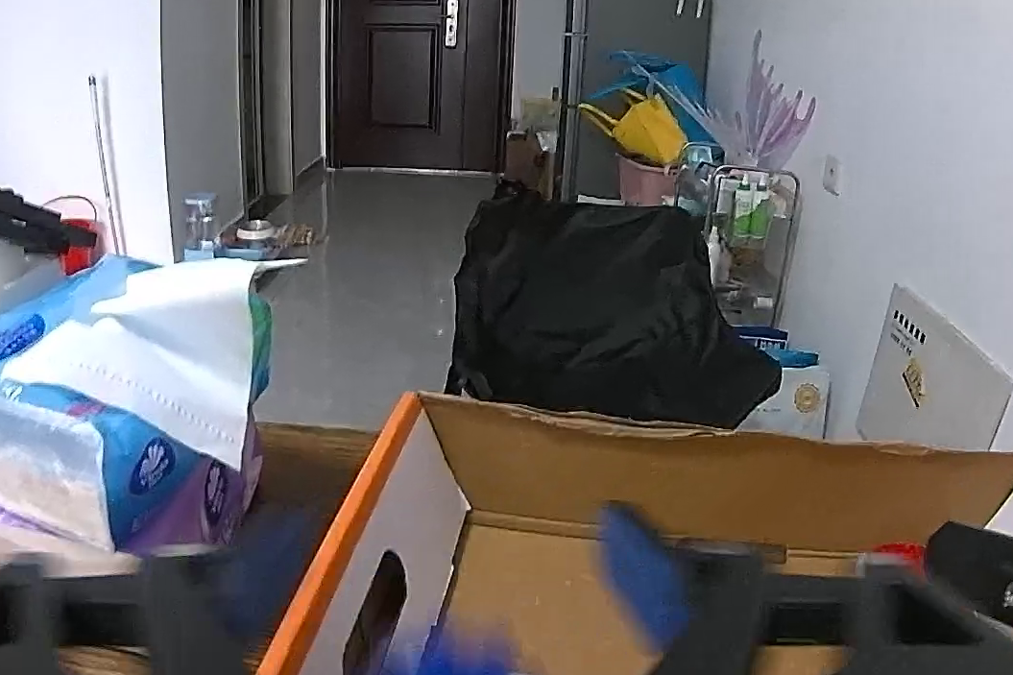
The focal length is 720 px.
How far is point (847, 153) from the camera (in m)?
1.45
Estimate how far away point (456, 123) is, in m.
4.41
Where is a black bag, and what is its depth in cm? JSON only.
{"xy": [592, 314], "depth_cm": 136.1}
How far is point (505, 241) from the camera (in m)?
1.34
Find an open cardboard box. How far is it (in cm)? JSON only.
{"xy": [650, 468], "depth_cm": 31.7}
